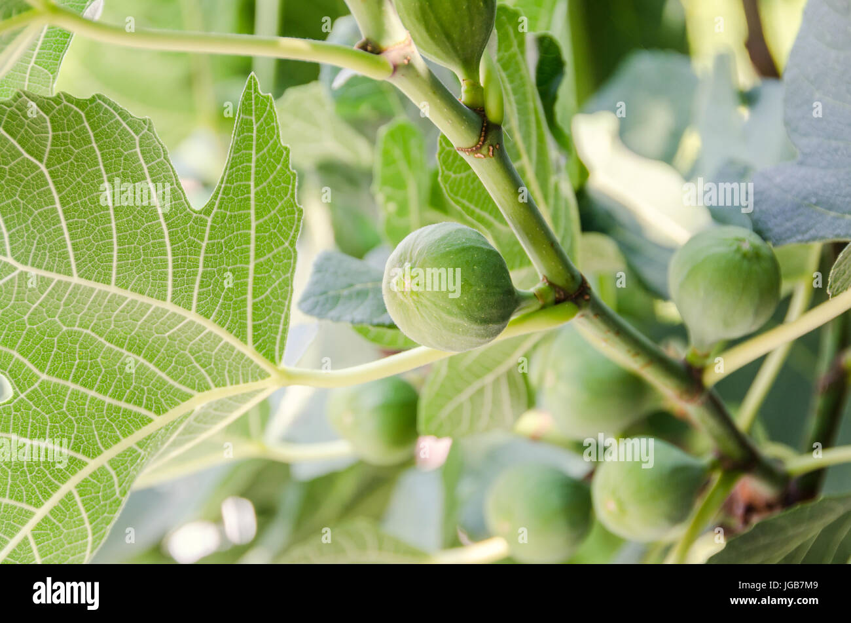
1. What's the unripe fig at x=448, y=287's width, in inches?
1.4
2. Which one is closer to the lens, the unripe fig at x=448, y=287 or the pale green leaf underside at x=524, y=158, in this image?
unripe fig
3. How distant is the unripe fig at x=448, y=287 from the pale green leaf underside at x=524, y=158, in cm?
9.4
